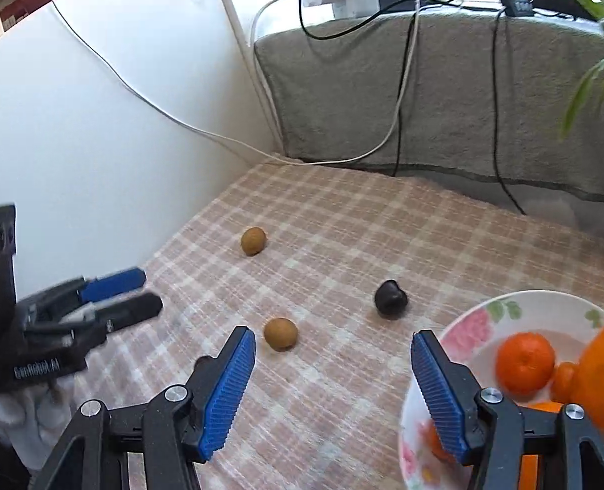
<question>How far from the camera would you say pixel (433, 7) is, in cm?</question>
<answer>22.1 centimeters</answer>
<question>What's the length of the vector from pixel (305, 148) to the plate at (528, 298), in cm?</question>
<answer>38.9 centimeters</answer>
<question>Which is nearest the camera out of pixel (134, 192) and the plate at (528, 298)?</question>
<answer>the plate at (528, 298)</answer>
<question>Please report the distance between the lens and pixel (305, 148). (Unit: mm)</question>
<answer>472 millimeters</answer>
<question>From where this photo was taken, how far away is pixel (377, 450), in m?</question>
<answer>0.160 meters</answer>
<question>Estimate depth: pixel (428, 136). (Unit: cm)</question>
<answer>31.1 centimeters</answer>
